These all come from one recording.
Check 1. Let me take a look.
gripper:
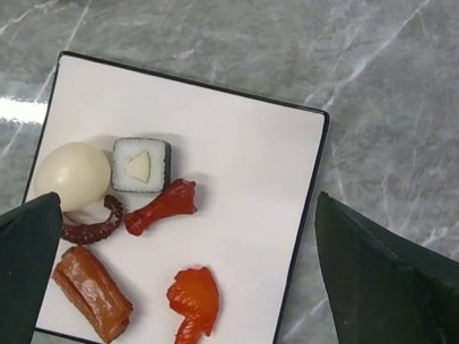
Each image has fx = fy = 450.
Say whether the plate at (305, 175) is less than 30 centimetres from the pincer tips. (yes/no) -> yes
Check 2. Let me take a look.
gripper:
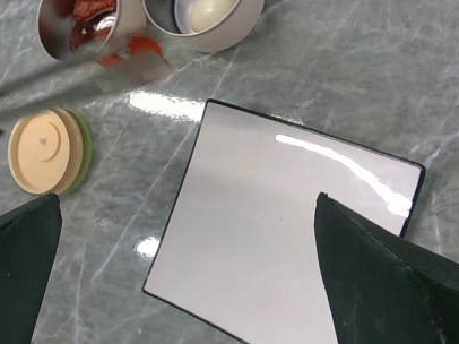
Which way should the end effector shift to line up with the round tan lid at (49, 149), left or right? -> From what I can see, left.
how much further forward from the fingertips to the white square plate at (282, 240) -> Approx. 12.5 centimetres.
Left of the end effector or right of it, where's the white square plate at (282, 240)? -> Hmm, right.
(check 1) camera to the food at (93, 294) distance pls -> It's about 33.0 centimetres away.
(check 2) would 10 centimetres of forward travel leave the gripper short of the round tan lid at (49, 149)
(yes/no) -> yes
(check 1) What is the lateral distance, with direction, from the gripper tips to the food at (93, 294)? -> 7.5 centimetres left, more or less.
